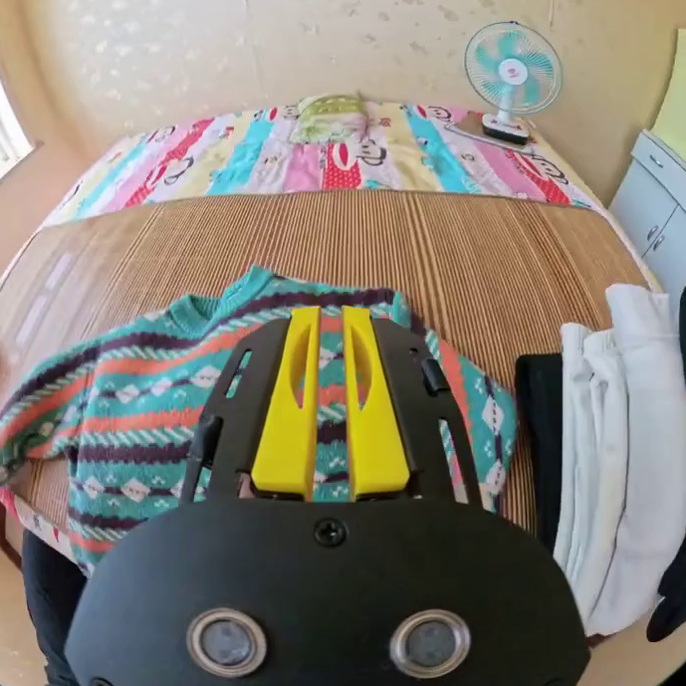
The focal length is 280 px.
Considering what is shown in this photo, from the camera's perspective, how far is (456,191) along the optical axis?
634mm

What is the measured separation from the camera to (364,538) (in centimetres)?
4.7

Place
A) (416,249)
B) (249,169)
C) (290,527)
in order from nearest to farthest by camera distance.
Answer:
(290,527) → (416,249) → (249,169)

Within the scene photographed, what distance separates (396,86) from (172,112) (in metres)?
1.159

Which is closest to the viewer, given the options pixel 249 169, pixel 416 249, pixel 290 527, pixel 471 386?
pixel 290 527

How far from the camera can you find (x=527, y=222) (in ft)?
1.858

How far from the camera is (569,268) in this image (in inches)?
19.29

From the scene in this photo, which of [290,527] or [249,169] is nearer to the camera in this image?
[290,527]

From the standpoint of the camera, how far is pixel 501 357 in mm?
407

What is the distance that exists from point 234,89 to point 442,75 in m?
0.990

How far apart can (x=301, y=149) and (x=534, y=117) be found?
1.197 meters

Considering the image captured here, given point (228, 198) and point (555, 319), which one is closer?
point (555, 319)

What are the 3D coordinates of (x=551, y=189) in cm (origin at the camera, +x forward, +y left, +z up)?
(64.6, -65.5, 45.5)

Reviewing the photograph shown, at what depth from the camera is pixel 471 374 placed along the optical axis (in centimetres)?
38.0

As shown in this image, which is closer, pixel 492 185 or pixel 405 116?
pixel 492 185

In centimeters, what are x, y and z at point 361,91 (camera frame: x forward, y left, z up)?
(96.2, -10.0, 114.5)

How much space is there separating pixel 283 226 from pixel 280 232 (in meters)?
0.021

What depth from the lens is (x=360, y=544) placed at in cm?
4.6

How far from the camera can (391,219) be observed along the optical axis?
0.577m

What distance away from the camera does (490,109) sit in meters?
0.950

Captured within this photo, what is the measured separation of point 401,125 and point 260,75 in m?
0.722

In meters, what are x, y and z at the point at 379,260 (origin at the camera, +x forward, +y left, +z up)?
(0.515, -0.070, 0.155)

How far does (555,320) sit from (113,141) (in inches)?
87.16
